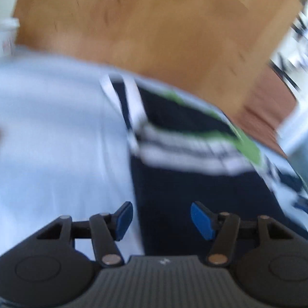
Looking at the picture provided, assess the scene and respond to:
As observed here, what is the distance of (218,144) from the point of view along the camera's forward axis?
0.303 meters

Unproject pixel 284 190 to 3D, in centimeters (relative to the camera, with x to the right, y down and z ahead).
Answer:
(31.0, 8.3, 33.5)

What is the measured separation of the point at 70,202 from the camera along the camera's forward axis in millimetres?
139

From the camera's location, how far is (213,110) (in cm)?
46.5

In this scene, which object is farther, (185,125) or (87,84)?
(185,125)

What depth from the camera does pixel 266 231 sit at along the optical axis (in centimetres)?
6.8

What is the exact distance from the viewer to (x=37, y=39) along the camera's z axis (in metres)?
0.317

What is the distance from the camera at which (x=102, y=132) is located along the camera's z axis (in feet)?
0.688

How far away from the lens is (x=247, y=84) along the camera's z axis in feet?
1.564

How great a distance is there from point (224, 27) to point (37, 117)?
18.58 inches

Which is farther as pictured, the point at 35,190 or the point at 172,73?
the point at 172,73

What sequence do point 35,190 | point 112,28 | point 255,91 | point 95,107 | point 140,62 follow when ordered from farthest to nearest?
point 255,91 > point 140,62 > point 112,28 > point 95,107 > point 35,190

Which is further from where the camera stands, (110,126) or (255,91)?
(255,91)

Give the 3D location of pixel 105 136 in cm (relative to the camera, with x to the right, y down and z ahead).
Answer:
(-5.8, -2.1, 20.7)

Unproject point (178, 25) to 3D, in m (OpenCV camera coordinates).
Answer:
(0.054, -0.319, 0.358)

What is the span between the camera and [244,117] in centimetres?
55.2

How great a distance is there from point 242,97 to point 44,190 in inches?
22.45

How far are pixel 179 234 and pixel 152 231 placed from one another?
0.027 metres

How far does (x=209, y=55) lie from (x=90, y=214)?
471 mm

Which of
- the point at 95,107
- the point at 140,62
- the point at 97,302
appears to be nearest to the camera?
the point at 97,302

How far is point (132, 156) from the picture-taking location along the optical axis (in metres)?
0.204

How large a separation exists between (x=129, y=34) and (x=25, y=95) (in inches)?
11.68

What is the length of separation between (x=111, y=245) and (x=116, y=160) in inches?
5.19
